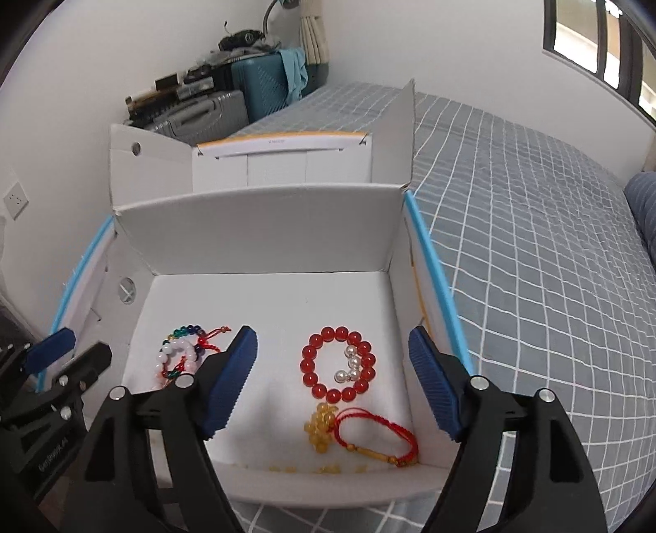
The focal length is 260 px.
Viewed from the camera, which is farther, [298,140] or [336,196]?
[298,140]

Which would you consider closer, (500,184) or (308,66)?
(500,184)

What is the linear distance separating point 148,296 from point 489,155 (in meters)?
0.88

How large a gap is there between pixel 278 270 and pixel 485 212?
15.19 inches

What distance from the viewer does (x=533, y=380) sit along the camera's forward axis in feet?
0.64

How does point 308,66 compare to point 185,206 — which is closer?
point 185,206

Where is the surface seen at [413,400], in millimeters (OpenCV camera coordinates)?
(76, 121, 199)

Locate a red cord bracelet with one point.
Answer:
(362, 435)

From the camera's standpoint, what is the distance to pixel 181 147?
1.228 ft

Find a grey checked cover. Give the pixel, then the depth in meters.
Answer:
[536,245], 0.346 meters

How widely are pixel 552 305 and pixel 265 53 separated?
3.909 ft

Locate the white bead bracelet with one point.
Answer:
(174, 355)

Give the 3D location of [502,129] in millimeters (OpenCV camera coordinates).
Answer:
(660, -525, 696)

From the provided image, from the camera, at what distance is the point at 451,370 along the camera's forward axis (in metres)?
0.08

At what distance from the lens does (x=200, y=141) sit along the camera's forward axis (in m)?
0.68

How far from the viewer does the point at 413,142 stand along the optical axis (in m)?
0.21

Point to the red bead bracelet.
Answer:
[308, 365]

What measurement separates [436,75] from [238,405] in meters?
1.24

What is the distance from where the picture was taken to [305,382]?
222 millimetres

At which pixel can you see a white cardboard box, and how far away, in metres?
(267,229), 0.258 metres

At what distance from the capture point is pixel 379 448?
0.18 m

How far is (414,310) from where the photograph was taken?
0.20m
